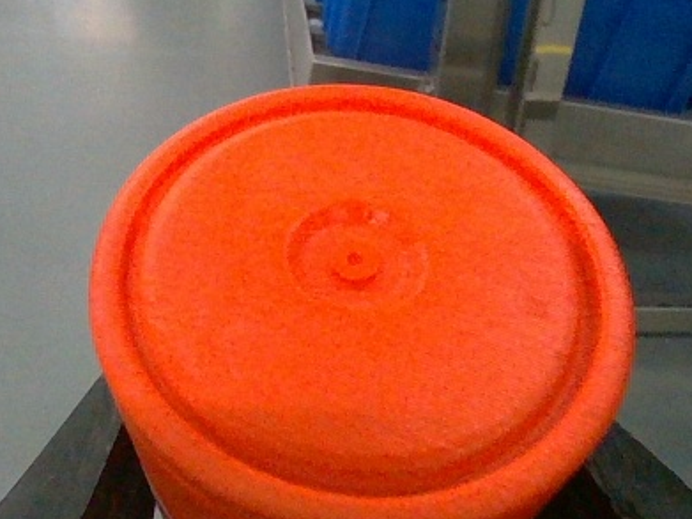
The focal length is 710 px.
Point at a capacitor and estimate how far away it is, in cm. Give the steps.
Location: (363, 332)
Edges: (96, 348), (632, 348)
Apparent size = 632 − 96 = 536 px
True size ≈ 4.7 cm
Depth = focal length × true size ÷ apparent size = 710 × 4.7 ÷ 536 = 6.2 cm
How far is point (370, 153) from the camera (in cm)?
6.9
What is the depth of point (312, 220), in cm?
6.6
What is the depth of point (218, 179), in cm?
6.8
